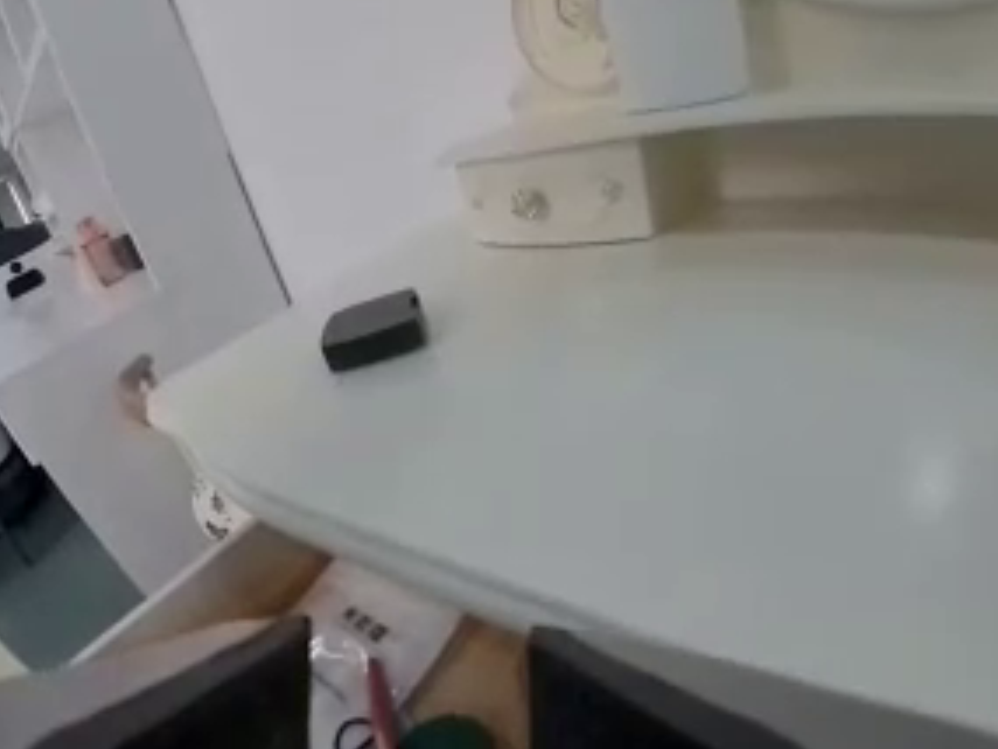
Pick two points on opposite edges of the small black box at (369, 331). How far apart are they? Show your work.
Real span ≈ 6.4 cm
Endpoints: (323, 345), (424, 316)
Span in the image = √((424 - 323)² + (345 - 316)²) = 105 px
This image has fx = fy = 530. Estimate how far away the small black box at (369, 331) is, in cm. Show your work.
Distance = focal length × real span / span in the image = 530 × 6.4 / 105 = 32.3 cm
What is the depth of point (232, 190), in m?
0.989
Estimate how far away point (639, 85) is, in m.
0.321
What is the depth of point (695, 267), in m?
0.310
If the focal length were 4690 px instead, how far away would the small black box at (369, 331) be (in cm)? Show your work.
Distance = focal length × real span / span in the image = 4690 × 6.4 / 105 = 285.9 cm
